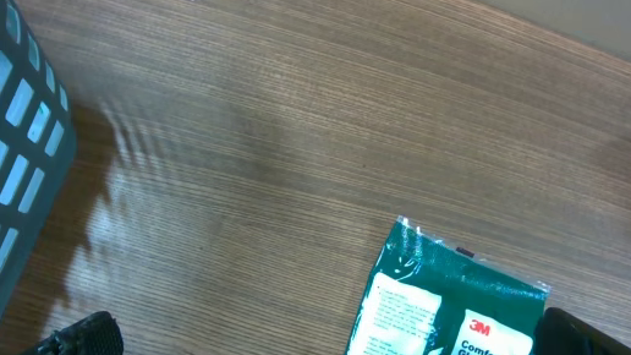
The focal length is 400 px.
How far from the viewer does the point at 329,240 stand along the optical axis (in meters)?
0.304

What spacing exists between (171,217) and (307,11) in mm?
220

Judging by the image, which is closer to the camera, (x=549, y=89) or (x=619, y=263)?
(x=619, y=263)

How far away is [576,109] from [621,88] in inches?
2.58

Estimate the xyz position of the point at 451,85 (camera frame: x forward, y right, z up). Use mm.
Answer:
(366, 126, 85)

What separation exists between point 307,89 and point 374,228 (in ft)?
0.428

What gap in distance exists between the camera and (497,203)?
1.097 feet

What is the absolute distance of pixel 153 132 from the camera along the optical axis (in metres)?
0.313

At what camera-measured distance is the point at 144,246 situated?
0.936 ft

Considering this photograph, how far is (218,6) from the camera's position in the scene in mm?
358

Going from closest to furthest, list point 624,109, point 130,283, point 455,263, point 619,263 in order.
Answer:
point 130,283
point 455,263
point 619,263
point 624,109

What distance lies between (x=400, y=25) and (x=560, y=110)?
0.175 metres

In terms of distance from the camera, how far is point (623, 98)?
39.1cm

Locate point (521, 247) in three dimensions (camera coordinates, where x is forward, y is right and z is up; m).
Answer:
(0.324, 0.173, -0.059)

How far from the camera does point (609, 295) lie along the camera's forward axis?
32.2 centimetres

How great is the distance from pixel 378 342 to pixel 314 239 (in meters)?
0.087

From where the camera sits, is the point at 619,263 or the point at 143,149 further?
the point at 619,263

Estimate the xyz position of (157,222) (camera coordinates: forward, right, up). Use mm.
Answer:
(292, -115, -33)

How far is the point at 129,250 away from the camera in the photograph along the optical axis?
283 mm

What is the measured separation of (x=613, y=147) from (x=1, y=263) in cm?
49.0

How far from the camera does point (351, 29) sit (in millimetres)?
371

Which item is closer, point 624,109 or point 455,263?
point 455,263

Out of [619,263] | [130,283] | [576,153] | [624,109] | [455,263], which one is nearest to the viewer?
[130,283]
